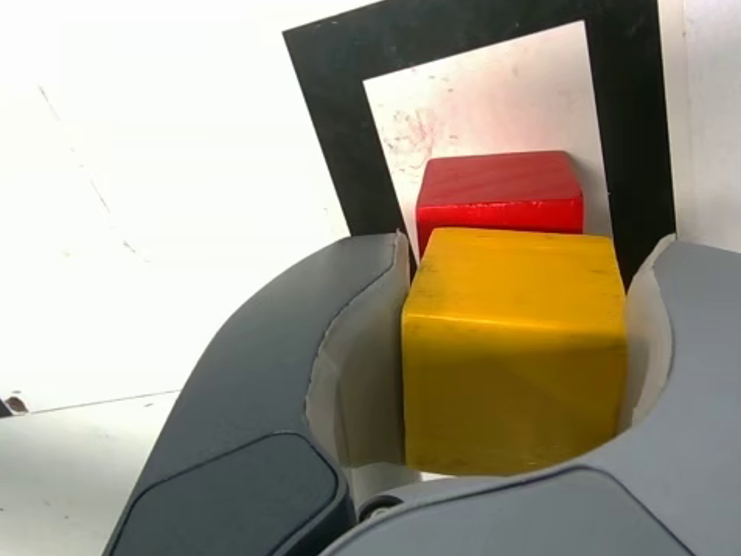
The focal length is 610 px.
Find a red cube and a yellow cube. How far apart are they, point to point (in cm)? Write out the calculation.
Red cube: at (513, 190), depth ≈ 14.9 cm
Yellow cube: at (513, 334), depth ≈ 10.6 cm
Gap across the image ≈ 3.4 cm
Depth gap = 14.9 − 10.6 = 4.3 cm
Total distance = √(gap across the image² + depth gap²) = √(3.4² + 4.3²) = 5.5 cm
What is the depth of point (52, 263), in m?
0.214
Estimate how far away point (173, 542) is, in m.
0.064
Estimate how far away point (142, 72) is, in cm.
17.7
